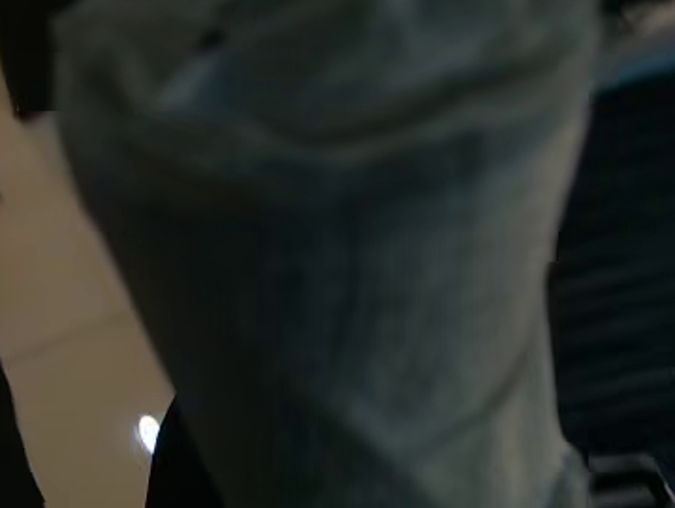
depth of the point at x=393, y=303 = 81 millimeters.
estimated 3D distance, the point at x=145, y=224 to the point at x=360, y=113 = 28 millimeters.
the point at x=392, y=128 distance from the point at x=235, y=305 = 26 millimeters.
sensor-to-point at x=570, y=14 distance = 77 millimeters.
